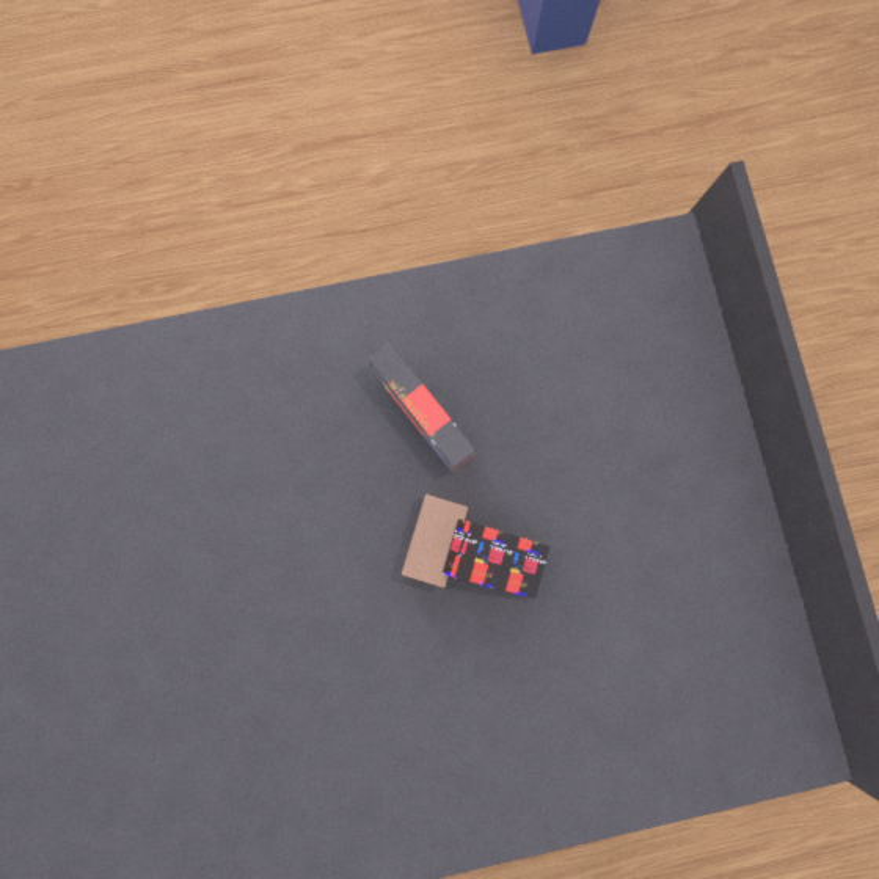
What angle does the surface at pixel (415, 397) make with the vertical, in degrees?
89°.

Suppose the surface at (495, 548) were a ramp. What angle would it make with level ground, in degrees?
28°.

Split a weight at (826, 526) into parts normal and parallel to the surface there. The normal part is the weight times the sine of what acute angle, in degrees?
1°.

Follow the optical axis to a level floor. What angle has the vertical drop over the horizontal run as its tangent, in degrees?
83°.

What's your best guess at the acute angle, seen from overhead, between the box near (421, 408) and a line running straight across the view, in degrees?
52°.

